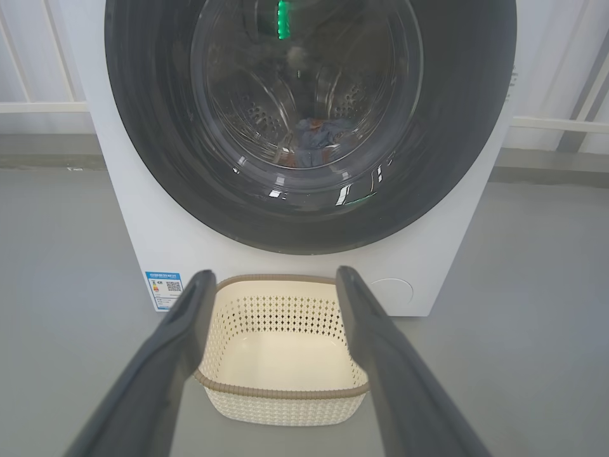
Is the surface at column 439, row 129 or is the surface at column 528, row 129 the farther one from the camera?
the surface at column 528, row 129
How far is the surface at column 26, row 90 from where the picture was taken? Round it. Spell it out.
ninety-eight centimetres
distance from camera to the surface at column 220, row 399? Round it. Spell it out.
forty-one centimetres
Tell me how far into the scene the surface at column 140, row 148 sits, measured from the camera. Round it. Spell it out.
thirty-nine centimetres
